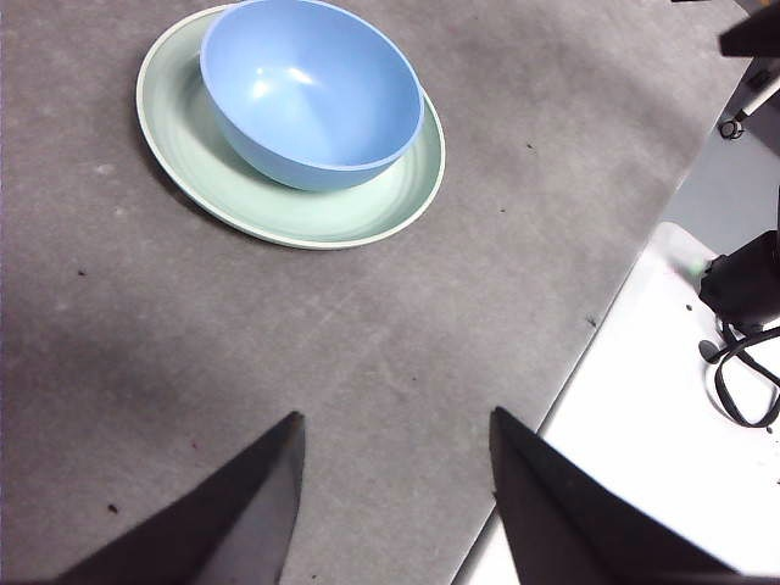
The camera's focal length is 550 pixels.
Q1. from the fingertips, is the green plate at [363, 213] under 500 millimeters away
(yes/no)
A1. Yes.

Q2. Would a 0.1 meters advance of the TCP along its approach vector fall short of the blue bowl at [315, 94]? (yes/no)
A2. Yes.

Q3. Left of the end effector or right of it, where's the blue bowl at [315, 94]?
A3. Easy: left.

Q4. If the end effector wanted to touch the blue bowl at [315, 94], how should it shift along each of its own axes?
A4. It's 62 millimeters left, 65 millimeters up and 321 millimeters forward.

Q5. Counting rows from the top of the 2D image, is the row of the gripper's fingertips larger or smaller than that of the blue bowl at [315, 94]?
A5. The row number is larger for the gripper's fingertips.

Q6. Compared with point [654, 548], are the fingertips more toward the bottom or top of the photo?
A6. The fingertips are closer to the top edge than point [654, 548].

